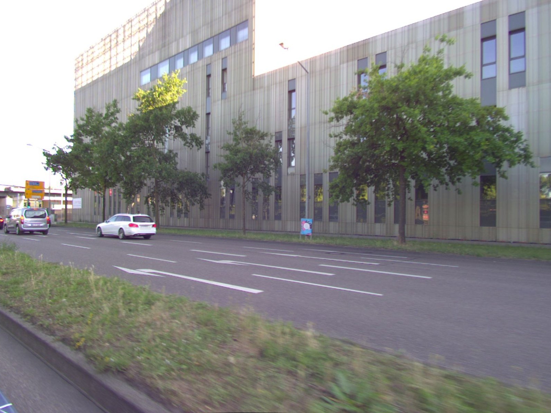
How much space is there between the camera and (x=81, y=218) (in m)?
52.6

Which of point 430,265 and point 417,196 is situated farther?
point 417,196

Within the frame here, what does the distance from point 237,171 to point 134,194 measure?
44.4ft

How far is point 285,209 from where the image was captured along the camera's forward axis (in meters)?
28.8

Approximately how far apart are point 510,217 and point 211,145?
25.2 m

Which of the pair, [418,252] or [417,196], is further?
[417,196]

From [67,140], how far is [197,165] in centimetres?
1291

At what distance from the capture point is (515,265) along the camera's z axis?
11816 millimetres

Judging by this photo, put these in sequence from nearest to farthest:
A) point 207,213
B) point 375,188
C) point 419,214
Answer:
point 419,214
point 375,188
point 207,213

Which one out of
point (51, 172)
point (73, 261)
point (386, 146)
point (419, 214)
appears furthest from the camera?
point (51, 172)

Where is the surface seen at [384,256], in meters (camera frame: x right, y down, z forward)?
(4.24, 1.89, 13.81)

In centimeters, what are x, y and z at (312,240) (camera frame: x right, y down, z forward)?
(192, 179, 1864)

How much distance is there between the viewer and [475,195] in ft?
68.1

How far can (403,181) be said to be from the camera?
20445 mm

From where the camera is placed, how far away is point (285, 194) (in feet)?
94.6

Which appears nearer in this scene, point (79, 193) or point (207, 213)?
point (207, 213)

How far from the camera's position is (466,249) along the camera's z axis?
584 inches

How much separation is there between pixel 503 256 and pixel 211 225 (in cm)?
2571

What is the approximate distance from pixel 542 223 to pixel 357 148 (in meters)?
11.1

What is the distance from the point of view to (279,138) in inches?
1158

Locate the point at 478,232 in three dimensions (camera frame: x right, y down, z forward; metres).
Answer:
(11.59, 1.47, 20.68)

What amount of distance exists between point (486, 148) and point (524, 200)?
8578 mm

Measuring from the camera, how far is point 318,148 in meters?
27.0
